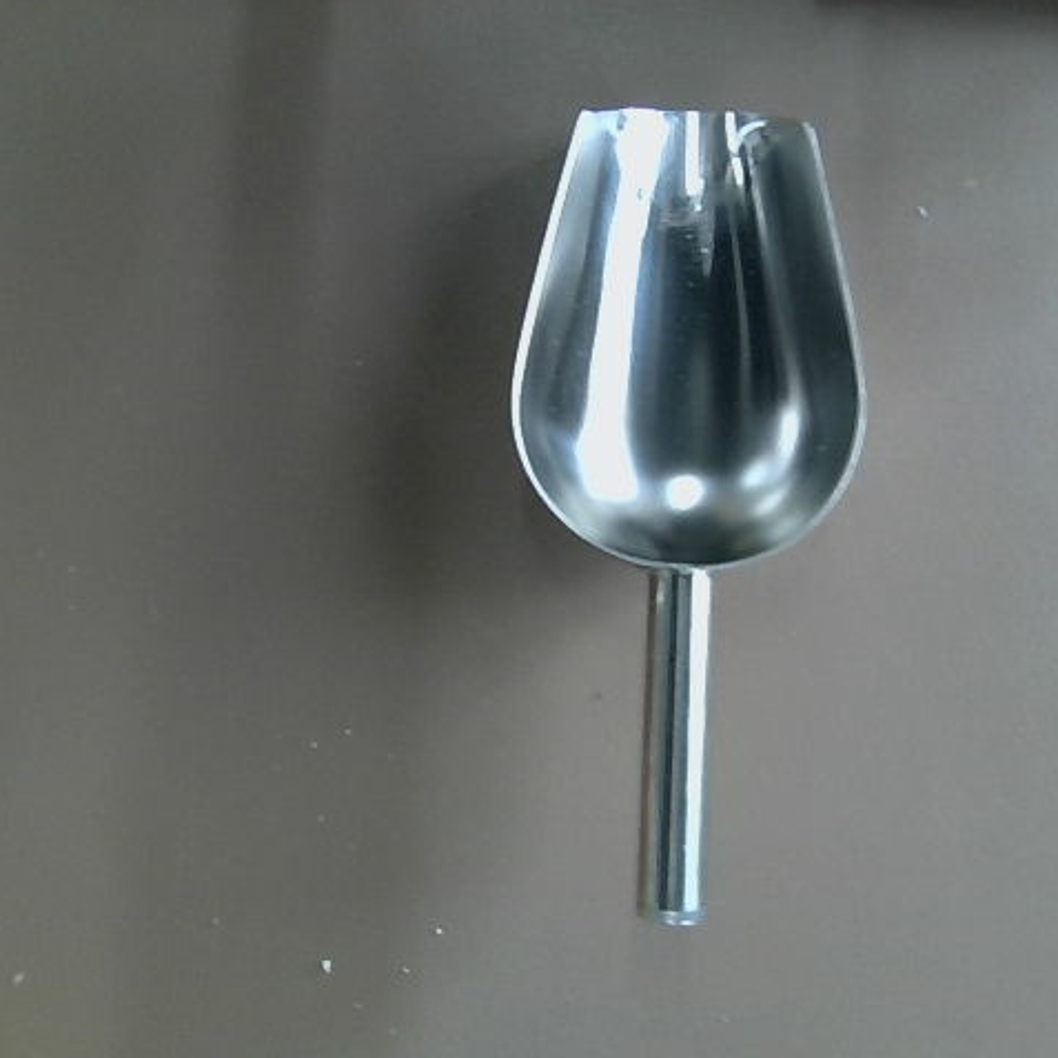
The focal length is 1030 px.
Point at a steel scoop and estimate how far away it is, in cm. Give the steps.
Location: (686, 382)
Opposite edges: (687, 112), (687, 923)
Apparent size = 923 − 112 = 811 px
Physical size ≈ 23.4 cm
Depth = focal length × physical size ÷ apparent size = 1030 × 23.4 ÷ 811 = 29.7 cm
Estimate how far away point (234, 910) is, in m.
0.323
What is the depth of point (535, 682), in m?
0.324
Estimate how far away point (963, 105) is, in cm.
32.2
